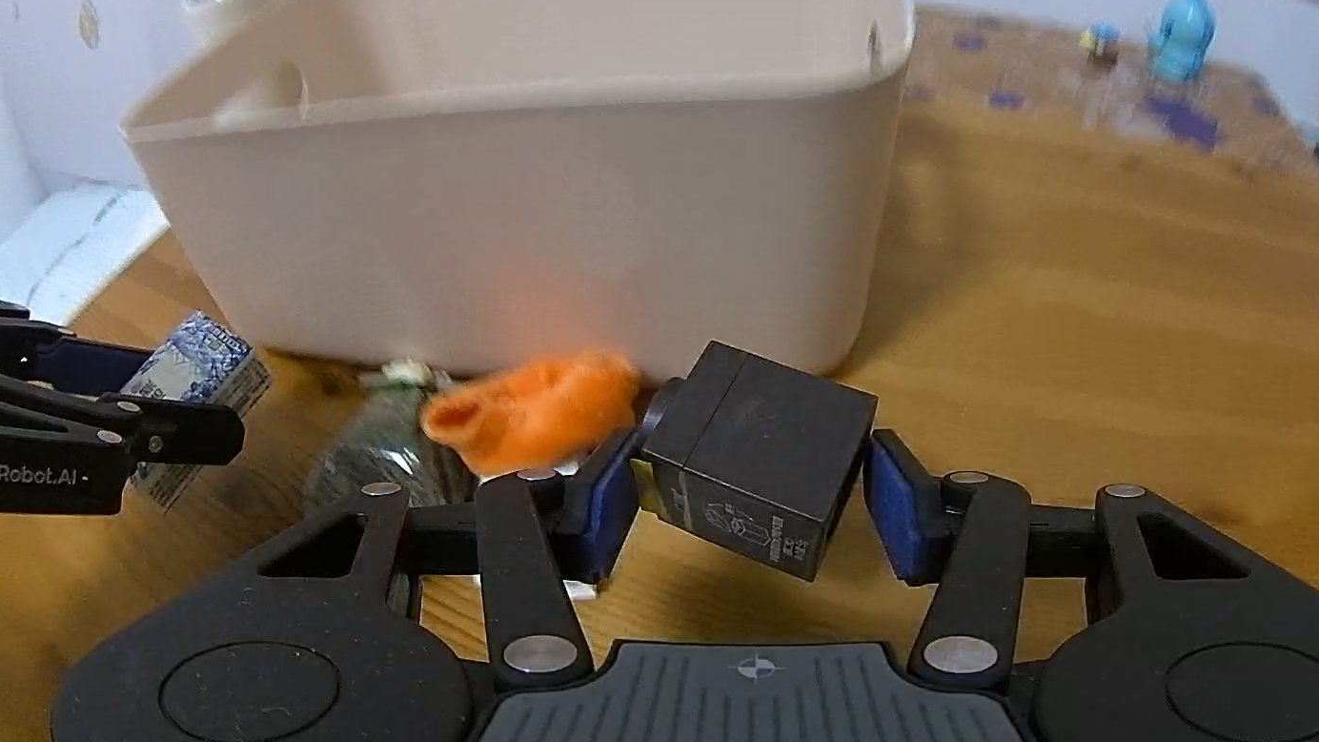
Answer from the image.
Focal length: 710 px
> Find the black box near [751, 454] in the image. Is the blue figurine to the right or left of it?
right
> If the robot picked up the black box near [751, 454] and carried it to the blue figurine, would that object end up farther from the camera or closer to it than where it started?
farther
> To be placed on the black box near [751, 454], does the blue figurine have to go down or up in the frame?
down
